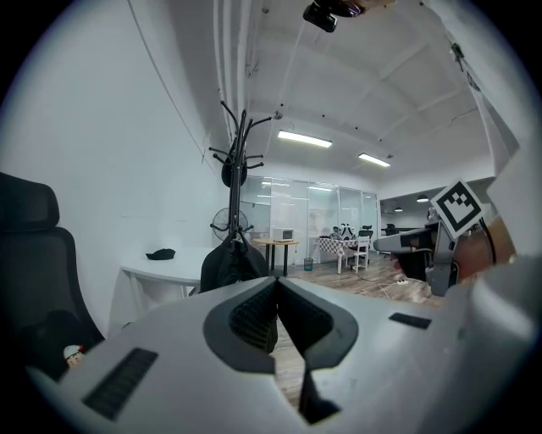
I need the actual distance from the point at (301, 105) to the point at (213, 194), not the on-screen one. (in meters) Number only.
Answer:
2.90
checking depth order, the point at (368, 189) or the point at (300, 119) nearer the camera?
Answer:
point at (300, 119)
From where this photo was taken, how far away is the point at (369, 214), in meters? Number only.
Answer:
4.07
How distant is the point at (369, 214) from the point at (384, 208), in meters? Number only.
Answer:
1.07
